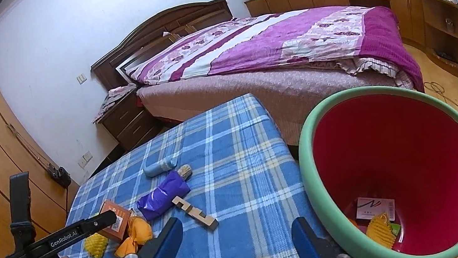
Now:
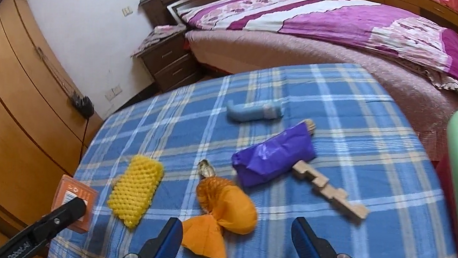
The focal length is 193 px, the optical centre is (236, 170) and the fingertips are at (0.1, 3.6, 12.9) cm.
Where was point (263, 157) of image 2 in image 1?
[152, 200]
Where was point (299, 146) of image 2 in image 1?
[172, 187]
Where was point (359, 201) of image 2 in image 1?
[214, 214]
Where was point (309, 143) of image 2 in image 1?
[182, 182]
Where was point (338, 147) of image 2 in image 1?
[207, 178]
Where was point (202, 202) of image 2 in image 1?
[128, 231]
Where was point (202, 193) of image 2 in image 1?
[126, 228]
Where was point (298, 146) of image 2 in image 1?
[171, 187]
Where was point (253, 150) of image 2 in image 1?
[147, 197]
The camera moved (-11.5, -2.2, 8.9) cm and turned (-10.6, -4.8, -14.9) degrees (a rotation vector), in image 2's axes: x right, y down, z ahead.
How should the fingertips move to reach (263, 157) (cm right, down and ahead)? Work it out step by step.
Same point in image 1: (152, 200)
Lens distortion: too large to triangulate
Estimated depth: about 15.9 cm
Right of the camera = (x - centre x) * depth / focal length = (263 - 236) * 15.9 / 193 = 2.2 cm
Down from the camera = (y - centre y) * depth / focal length = (157 - 170) * 15.9 / 193 = -1.1 cm
From the fingertips = (right, down, depth) - fingertips = (2.2, -1.1, 15.9) - (0.1, 3.6, 12.9) = (2.1, -4.7, 3.0) cm
Would the fingertips close on that exact spot? no
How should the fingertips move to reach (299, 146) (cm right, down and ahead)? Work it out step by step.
Same point in image 1: (172, 187)
Lens distortion: small
Without the rotation = (172, 187) rotated by (10.6, 4.8, 14.9) degrees = (191, 137)
Disparity in x = 191 - 299 = -108 px
Pixels from centre = 191 - 236 = -45 px
Depth = (focal length * move right - pixels from centre * move ahead) / disparity = (193 * (-11.5) - (-45) * 8.9) / (-108) = (-2219.5 - (-400.5)) / (-108) = -1819 / (-108) = 16.8 cm
Right of the camera: about 5.7 cm
Down from the camera: about -2.2 cm
From the fingertips = (right, down, depth) - fingertips = (5.7, -2.2, 16.8) - (0.1, 3.6, 12.9) = (5.6, -5.8, 3.9) cm
Would the fingertips close on that exact spot? no
